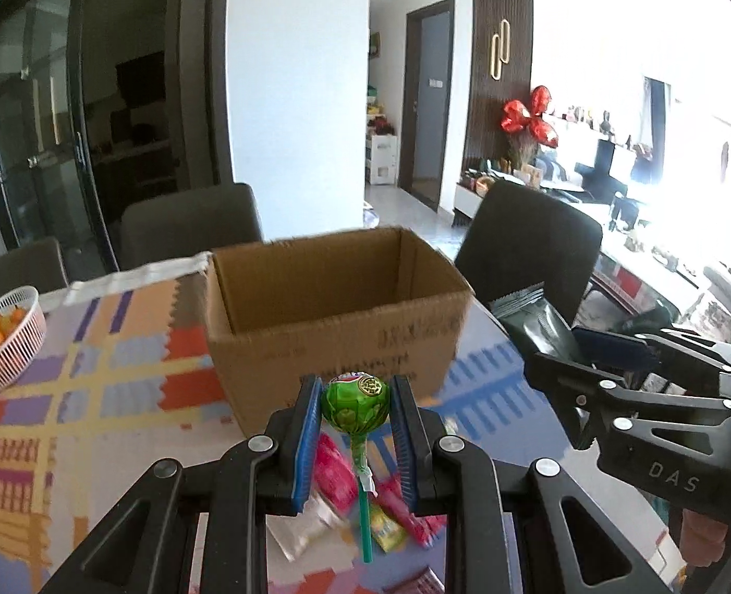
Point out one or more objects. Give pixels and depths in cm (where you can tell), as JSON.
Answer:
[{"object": "tabletop", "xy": [72, 418]}, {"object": "lollipop", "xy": [354, 402], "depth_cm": 10.5}, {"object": "box", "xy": [328, 334], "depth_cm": 24.2}]

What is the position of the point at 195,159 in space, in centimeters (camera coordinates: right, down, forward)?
(-80.5, -66.3, 127.4)

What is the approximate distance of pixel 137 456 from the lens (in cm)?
25.7

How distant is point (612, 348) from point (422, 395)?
9.51 inches

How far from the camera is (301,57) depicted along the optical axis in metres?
1.025

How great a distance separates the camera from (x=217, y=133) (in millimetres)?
1087

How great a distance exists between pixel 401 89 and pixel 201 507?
3765 millimetres

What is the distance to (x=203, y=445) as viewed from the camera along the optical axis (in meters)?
0.285

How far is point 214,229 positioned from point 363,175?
2.963 ft

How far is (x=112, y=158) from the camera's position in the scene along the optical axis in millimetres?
2281

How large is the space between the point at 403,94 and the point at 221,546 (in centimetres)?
373.2

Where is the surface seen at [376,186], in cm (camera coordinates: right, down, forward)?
(12.9, -127.5, 356.9)

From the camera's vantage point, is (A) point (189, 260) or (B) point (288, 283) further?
(A) point (189, 260)

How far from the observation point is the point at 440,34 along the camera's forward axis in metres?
2.360

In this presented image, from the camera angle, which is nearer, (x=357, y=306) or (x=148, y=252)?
(x=357, y=306)

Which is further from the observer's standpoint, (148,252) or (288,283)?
(148,252)

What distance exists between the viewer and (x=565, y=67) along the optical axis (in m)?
1.984

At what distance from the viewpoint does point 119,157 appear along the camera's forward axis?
7.572 feet
